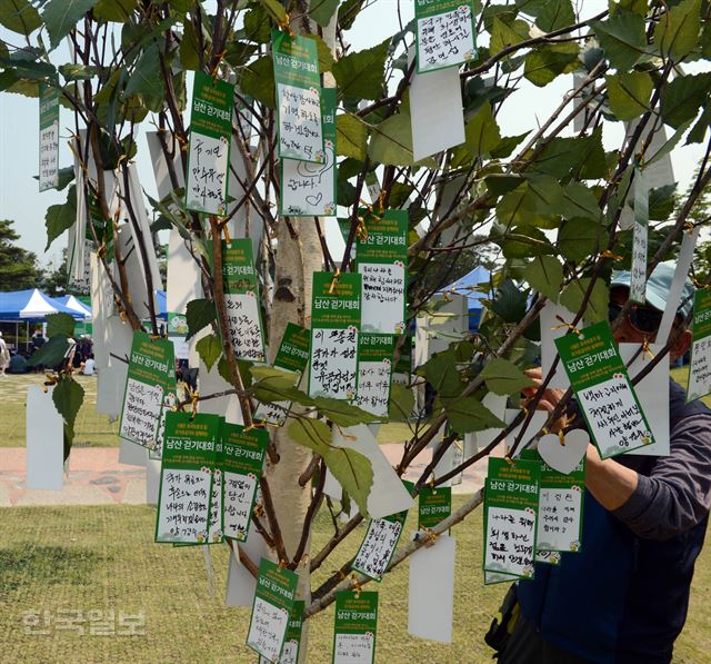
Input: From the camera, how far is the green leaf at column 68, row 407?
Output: 1.35 metres
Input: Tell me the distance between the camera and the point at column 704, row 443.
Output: 1.77 metres
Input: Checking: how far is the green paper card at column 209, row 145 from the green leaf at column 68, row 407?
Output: 0.35 metres
